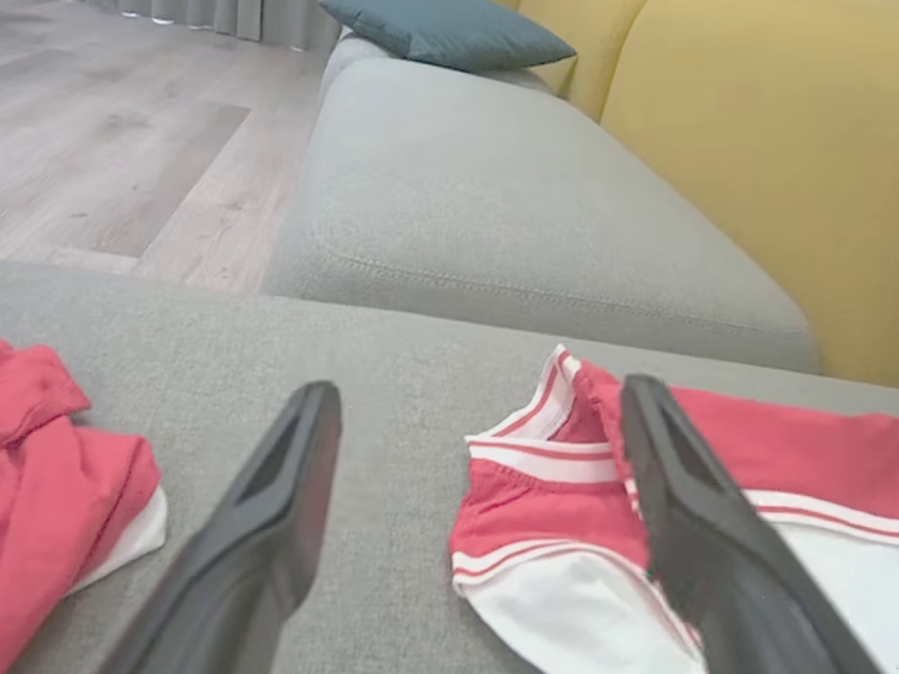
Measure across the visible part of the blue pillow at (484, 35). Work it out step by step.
Physical size ~ 66.1 cm
Opposite edges: (318, 2), (576, 54)
Apparent size = sqrt((576 - 318)**2 + (54 - 2)**2) = 263 px
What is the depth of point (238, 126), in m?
2.054
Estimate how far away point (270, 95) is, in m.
2.506
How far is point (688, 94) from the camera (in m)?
1.220
